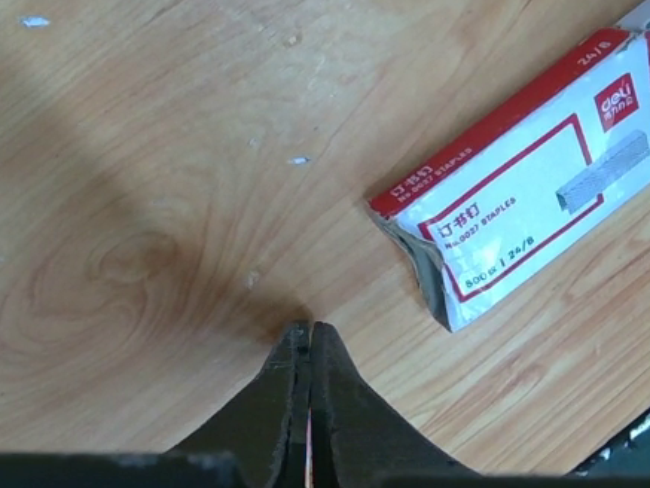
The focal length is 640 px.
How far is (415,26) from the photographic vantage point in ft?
0.43

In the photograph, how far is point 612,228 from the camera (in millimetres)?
178

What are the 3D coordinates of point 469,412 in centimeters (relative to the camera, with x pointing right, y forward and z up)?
(4.2, 18.9, -5.0)

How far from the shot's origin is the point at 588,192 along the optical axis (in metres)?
0.15

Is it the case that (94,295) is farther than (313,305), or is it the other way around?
(313,305)

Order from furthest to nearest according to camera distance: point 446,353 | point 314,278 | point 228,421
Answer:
point 446,353
point 314,278
point 228,421

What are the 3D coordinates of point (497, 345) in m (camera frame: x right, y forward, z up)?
(0.048, 0.181, -0.029)

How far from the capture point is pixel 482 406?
0.19 metres

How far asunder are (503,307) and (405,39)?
0.263 feet

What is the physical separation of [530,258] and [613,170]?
0.092 ft

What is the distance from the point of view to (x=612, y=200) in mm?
155

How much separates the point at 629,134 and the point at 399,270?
0.06 metres

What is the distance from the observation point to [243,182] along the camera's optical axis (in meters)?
0.13

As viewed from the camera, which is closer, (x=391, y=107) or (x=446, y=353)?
(x=391, y=107)

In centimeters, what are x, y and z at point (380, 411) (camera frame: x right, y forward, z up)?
(0.8, 9.3, -2.4)

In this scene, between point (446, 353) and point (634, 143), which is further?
point (446, 353)

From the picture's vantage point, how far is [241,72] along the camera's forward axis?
121mm

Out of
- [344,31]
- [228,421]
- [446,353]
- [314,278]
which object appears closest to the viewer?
[228,421]

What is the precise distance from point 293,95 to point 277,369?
0.05 meters

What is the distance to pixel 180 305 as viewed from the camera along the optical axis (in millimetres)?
137

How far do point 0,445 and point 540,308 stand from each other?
14.0 centimetres

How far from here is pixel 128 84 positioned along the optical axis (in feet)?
0.37

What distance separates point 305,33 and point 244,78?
0.01 metres
